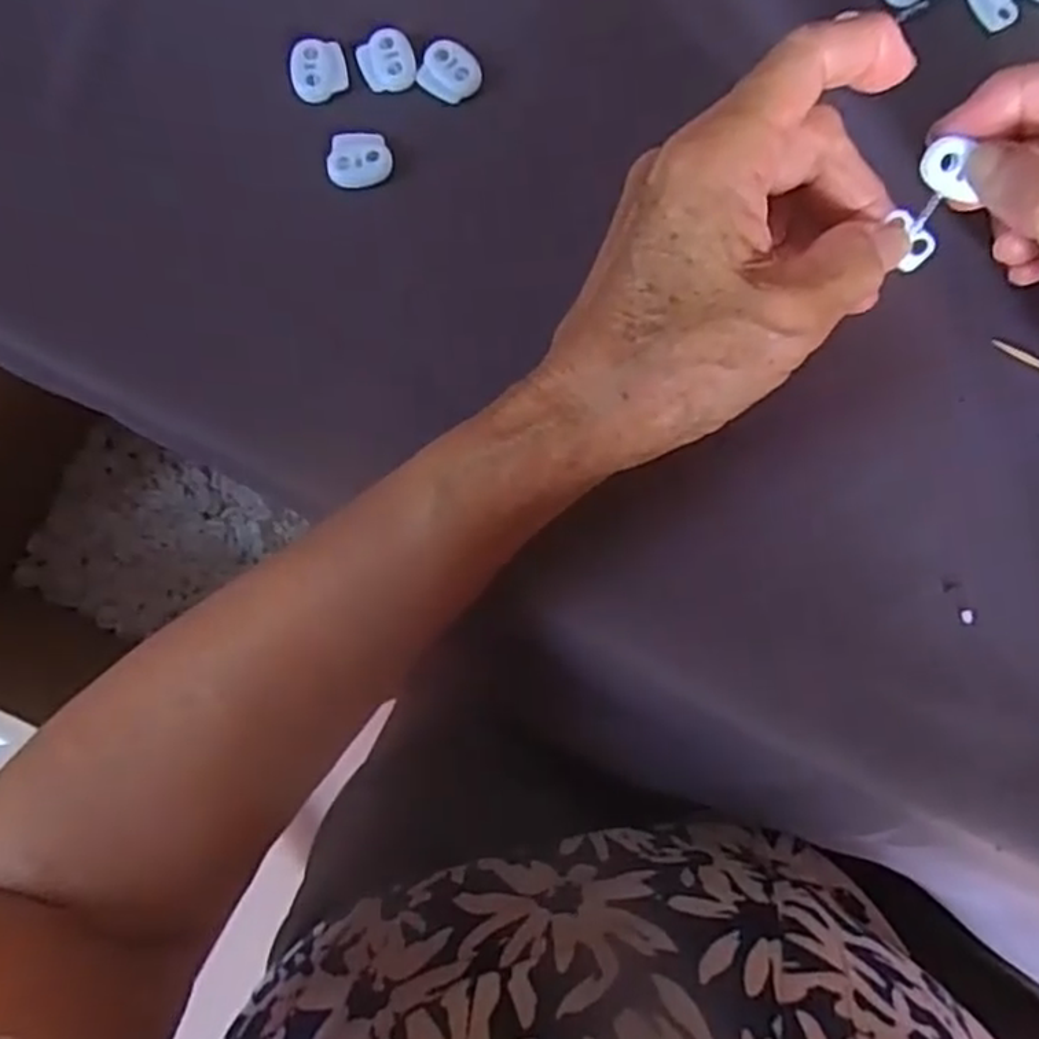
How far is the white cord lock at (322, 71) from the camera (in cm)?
30.7
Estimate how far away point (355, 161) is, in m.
0.300
